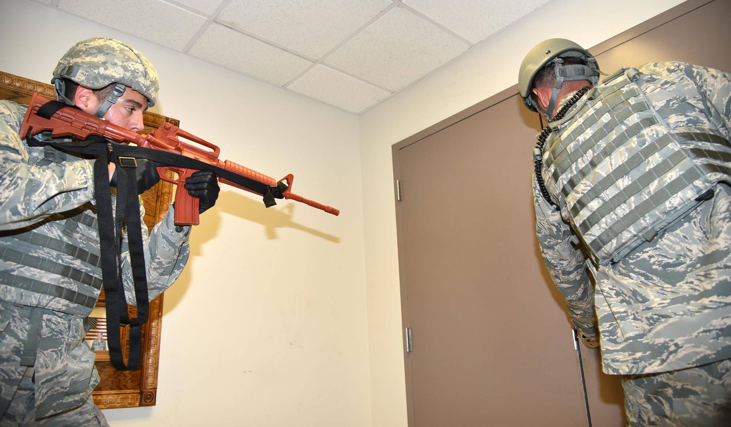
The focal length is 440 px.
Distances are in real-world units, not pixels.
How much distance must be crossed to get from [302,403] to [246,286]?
0.77m

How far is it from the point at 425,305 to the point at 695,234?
1.67 metres

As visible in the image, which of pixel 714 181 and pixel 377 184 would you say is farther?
pixel 377 184

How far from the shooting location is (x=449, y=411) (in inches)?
93.4

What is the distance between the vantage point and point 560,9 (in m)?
2.23

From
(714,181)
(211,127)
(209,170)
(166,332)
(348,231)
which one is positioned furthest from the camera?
(348,231)

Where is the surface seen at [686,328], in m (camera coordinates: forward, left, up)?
(1.04, -0.76, -0.27)

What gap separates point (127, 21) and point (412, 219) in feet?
6.36

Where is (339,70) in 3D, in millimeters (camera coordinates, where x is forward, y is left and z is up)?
(2850, 173, 932)

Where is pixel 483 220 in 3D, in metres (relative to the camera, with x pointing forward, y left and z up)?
(2.36, -0.64, -0.04)

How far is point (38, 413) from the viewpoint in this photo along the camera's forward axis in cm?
115

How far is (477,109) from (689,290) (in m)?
1.64

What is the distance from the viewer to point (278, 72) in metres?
2.85

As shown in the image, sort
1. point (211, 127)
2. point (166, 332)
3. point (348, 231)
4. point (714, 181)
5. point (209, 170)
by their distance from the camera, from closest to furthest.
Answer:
1. point (714, 181)
2. point (209, 170)
3. point (166, 332)
4. point (211, 127)
5. point (348, 231)

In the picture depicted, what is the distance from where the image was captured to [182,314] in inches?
88.8

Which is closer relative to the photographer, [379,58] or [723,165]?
[723,165]

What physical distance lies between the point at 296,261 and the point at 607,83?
1.99m

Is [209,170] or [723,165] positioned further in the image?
[209,170]

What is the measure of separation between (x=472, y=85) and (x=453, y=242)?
94 centimetres

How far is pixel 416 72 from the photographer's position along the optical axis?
286 centimetres

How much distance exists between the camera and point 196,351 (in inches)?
88.9

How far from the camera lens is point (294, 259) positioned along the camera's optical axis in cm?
278

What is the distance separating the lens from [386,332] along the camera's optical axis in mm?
2869
